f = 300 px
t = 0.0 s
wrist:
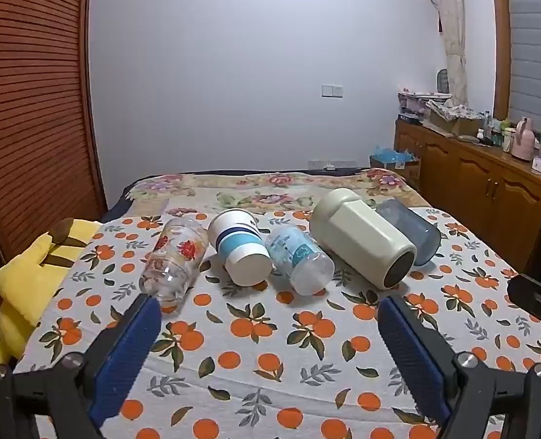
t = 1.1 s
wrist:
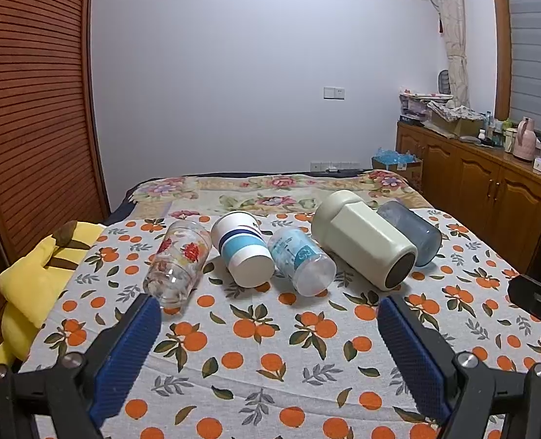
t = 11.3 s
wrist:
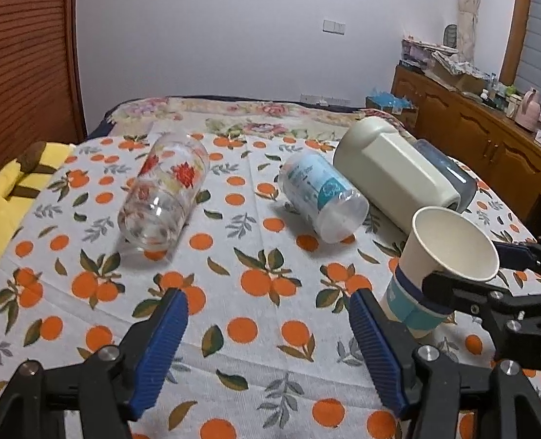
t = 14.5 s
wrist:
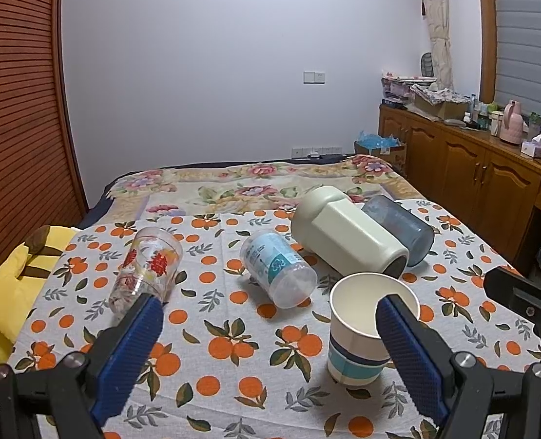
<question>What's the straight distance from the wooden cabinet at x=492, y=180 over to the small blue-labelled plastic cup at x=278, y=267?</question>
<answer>1.52 meters</answer>
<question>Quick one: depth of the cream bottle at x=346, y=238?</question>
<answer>0.32 meters</answer>
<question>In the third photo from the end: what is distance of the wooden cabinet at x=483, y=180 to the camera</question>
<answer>1.39 meters</answer>
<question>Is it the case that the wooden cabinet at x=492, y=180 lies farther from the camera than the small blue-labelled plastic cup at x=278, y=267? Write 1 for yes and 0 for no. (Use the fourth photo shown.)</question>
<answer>1</answer>
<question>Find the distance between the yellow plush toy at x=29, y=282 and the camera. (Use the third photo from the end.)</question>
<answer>0.42 meters</answer>
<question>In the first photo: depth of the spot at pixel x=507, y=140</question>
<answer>1.35 meters</answer>
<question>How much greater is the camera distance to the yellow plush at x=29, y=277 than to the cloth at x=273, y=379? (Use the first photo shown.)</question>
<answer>0.18 meters</answer>
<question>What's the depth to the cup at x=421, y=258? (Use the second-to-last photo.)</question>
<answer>0.16 meters</answer>
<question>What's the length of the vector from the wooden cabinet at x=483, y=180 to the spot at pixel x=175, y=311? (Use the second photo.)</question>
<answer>1.73 meters</answer>
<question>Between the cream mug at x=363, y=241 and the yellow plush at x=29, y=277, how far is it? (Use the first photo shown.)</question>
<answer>0.58 meters</answer>
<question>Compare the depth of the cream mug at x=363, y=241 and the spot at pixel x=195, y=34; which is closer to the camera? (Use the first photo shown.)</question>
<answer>the cream mug at x=363, y=241</answer>
